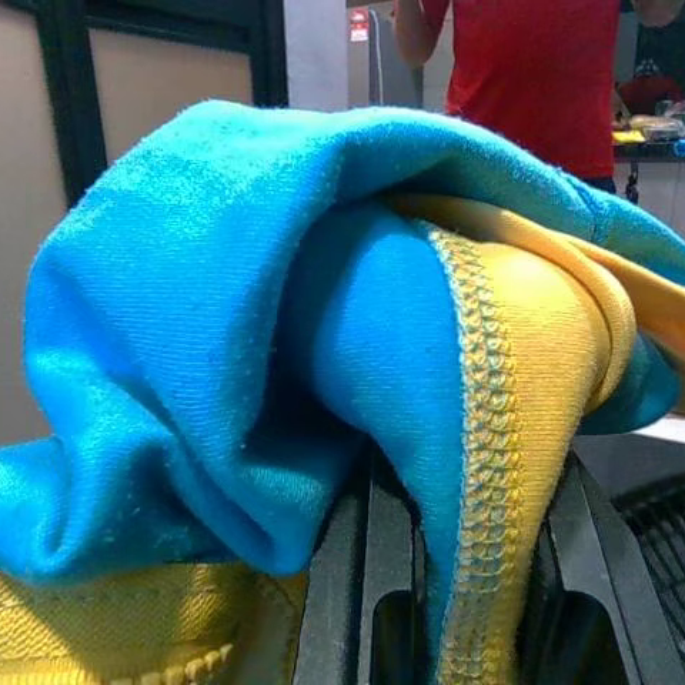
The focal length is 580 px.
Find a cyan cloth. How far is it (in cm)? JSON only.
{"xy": [237, 317], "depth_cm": 6.6}
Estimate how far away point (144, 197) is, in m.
0.07
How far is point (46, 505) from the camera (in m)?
0.08
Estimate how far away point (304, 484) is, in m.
0.07
